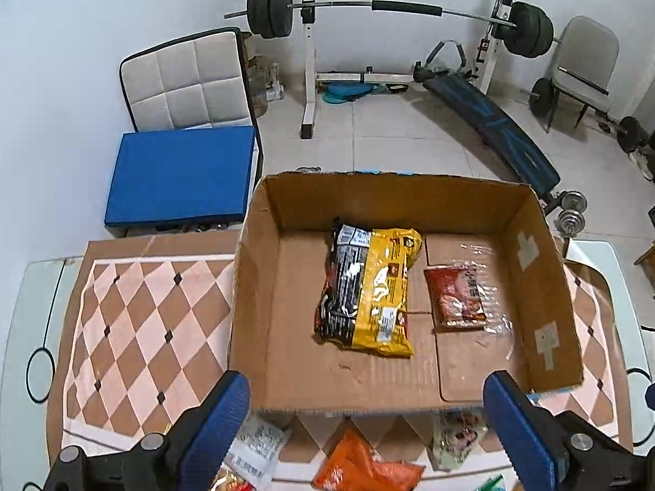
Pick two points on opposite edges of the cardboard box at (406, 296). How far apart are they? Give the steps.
Real span ~ 26.5 cm
Opposite edges: (405, 411), (408, 175)
Apparent span = sqrt((408 - 405)**2 + (411 - 175)**2) = 236 px
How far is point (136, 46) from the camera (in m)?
0.600
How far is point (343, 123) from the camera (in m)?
1.806
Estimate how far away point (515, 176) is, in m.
1.682
